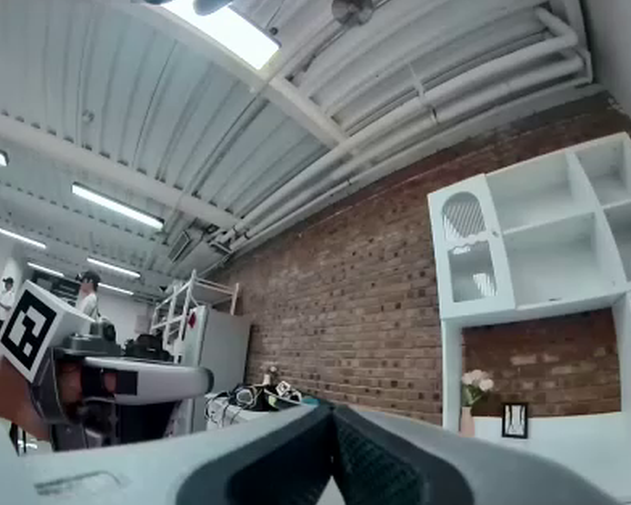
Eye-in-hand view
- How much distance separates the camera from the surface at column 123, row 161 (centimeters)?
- 256 centimeters.
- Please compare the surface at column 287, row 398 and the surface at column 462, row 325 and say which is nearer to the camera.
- The surface at column 462, row 325.
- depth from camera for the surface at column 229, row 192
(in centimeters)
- 304 centimeters.
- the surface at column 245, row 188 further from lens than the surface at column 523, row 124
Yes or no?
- Yes.
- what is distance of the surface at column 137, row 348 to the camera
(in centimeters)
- 227 centimeters.
